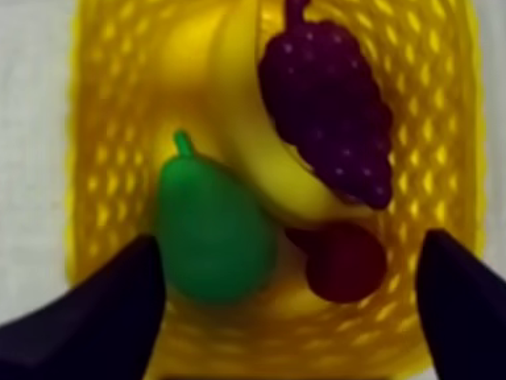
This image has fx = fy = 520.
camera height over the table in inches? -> 11.9 in
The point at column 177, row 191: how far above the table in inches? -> 1.4 in
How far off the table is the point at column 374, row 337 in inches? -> 3.0 in
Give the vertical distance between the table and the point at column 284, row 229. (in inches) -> 0.7 in
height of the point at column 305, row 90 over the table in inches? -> 1.7 in
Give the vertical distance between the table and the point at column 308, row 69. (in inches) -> 1.8 in
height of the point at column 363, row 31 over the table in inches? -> 0.9 in
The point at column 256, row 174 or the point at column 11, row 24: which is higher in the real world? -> the point at column 256, row 174
